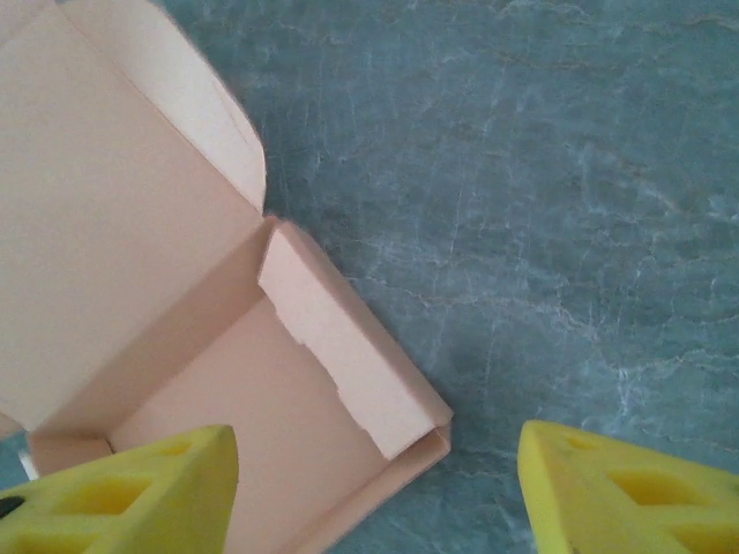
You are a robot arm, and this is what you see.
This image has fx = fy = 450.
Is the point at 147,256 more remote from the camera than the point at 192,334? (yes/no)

No.

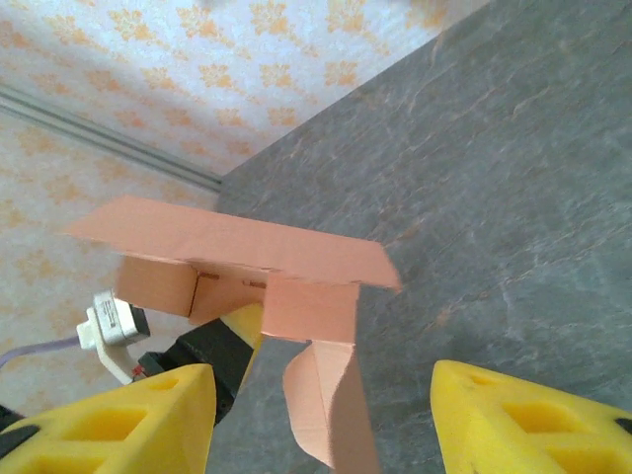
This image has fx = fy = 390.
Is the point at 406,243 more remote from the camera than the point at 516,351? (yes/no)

Yes.

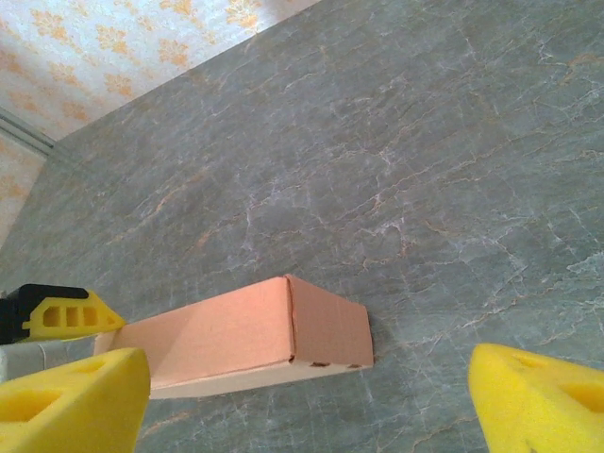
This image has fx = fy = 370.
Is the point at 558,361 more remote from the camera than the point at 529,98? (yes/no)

No.

